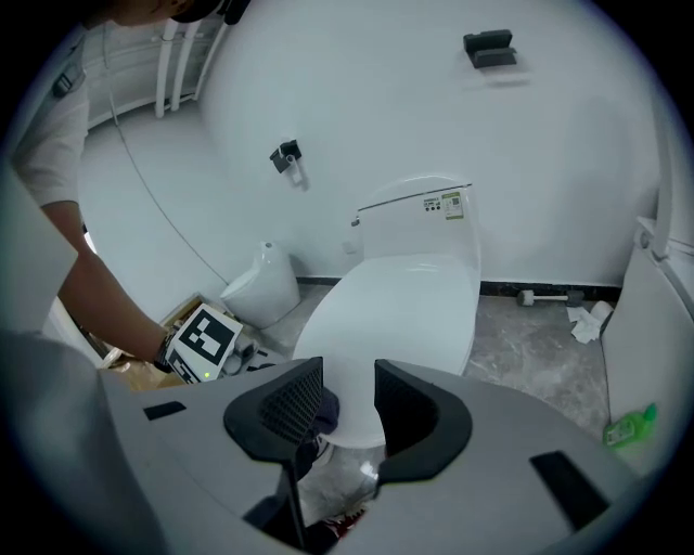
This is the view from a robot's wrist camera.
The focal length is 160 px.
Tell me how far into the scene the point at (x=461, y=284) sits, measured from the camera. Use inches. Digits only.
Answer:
11.5
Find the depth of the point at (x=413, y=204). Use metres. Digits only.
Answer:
0.437
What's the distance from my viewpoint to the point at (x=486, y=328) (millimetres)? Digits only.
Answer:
591
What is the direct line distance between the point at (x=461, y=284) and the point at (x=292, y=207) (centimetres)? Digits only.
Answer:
119.9
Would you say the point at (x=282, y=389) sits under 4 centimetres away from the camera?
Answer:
no
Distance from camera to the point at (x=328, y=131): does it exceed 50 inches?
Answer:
no
